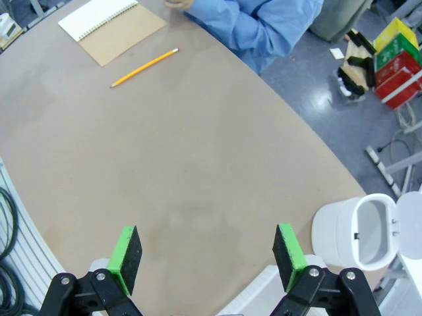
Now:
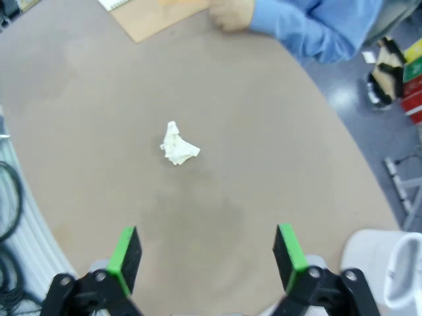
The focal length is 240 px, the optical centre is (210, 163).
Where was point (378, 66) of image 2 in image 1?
[347, 60]
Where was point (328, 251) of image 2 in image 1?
[296, 228]
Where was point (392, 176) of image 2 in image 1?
[376, 163]
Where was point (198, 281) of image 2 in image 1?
[173, 266]
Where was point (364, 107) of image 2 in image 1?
[338, 102]
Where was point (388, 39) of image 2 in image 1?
[355, 32]
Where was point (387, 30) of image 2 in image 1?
[351, 24]
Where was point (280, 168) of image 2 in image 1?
[236, 156]
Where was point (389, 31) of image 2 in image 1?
[353, 24]
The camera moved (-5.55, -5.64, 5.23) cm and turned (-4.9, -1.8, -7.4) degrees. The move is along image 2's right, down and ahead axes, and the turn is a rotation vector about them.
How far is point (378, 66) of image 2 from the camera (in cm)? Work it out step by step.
Match in image 1: (347, 60)
Lens distortion: too large to triangulate
Depth ≈ 157.9 cm
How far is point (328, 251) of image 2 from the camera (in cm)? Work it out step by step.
Match in image 1: (296, 228)
Lens distortion: too large to triangulate
Depth ≈ 40.6 cm
